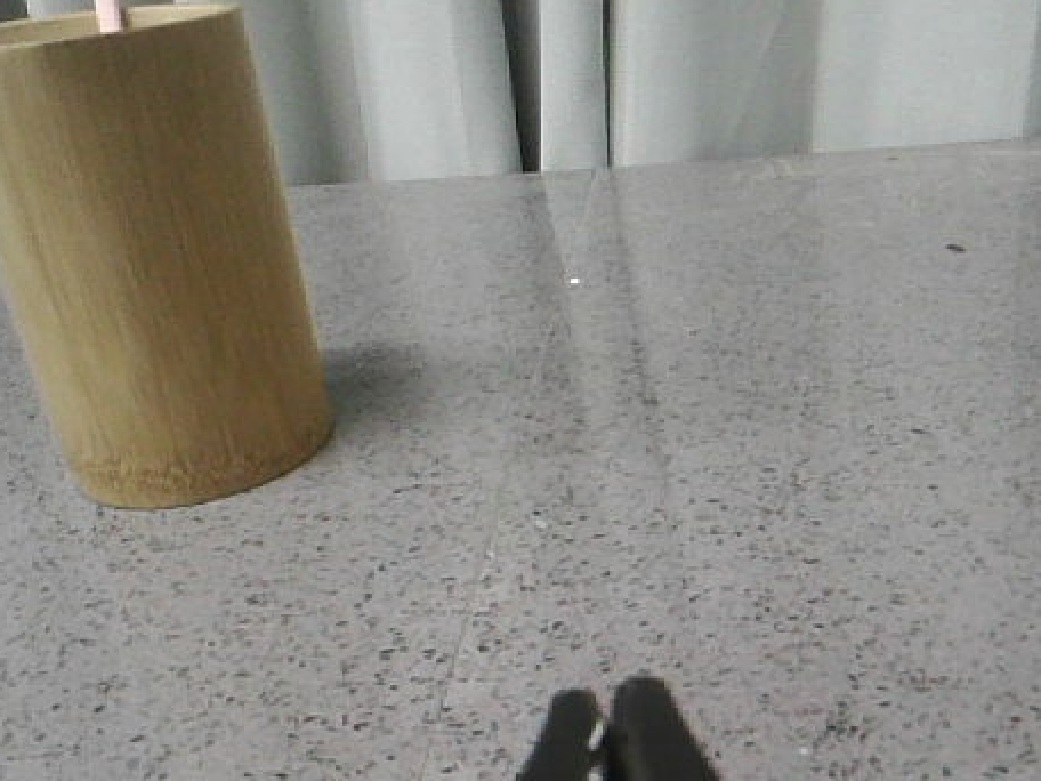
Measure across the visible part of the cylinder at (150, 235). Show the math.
True size ≈ 14.8 cm
Opposite edges: (72, 14), (241, 492)
Apparent size = √((241 - 72)² + (492 - 14)²) = 507 px
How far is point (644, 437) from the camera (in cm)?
34.4
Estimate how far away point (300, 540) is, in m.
0.30
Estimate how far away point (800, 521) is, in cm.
29.4
